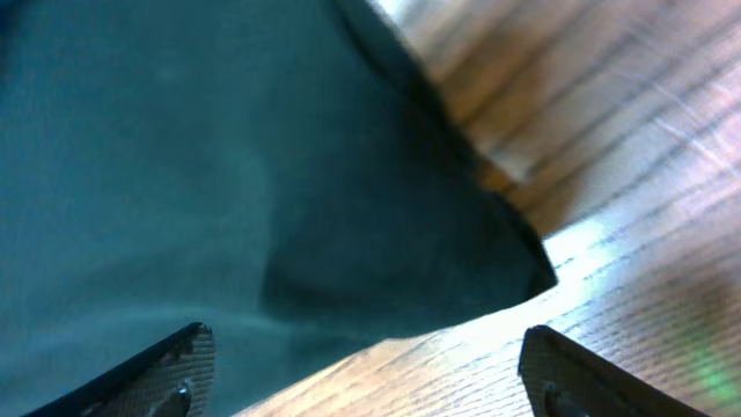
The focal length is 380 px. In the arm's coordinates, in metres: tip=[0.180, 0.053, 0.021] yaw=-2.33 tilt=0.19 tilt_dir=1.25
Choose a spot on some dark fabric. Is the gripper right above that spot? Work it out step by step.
Dark fabric: at (243, 196)
Going straight down, the gripper lands at: (383, 270)
Offset right in the image: about -0.046 m
Offset up in the image: about 0.021 m
Image right, in the arm's axes = (cos(yaw), sin(yaw)) = (cos(-2.33), sin(-2.33)) = (-0.688, -0.725)
Image up, in the arm's axes = (-sin(yaw), cos(yaw)) = (0.725, -0.688)
Move = offset right * image right + offset up * image up = -0.046 * (-0.688, -0.725) + 0.021 * (0.725, -0.688) = (0.047, 0.019) m
Target = tip + move = (0.180, 0.053) + (0.047, 0.019) = (0.227, 0.072) m
Length of the move = sqrt(0.047^2 + 0.019^2) = 0.051 m
Lined up (within 0.02 m)? 0.051 >= 0.02, so no
